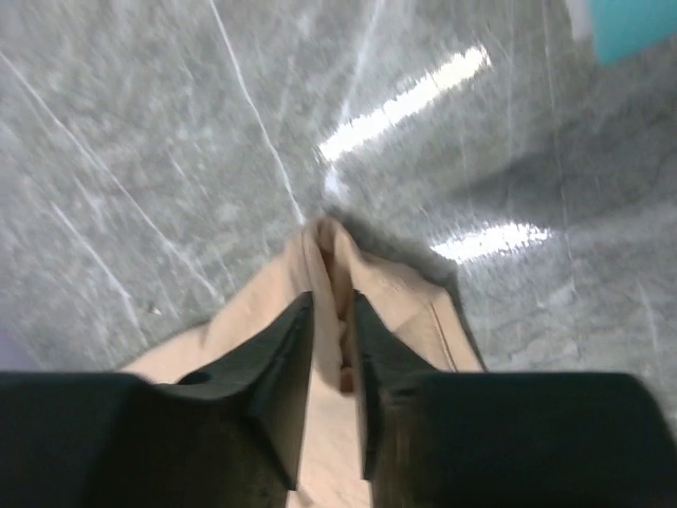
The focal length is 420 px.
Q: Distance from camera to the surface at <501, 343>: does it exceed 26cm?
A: no
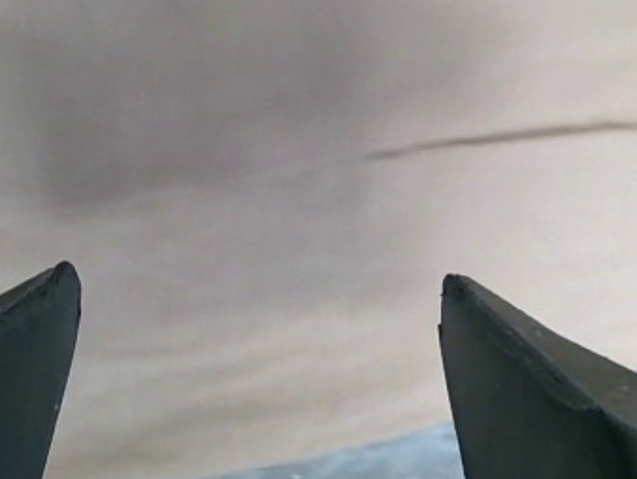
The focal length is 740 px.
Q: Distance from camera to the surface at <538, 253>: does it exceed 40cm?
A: no
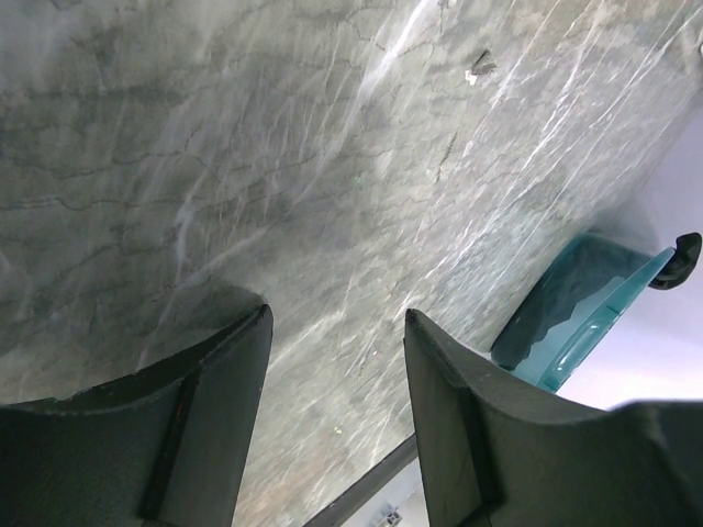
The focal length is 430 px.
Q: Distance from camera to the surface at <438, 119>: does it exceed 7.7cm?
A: yes
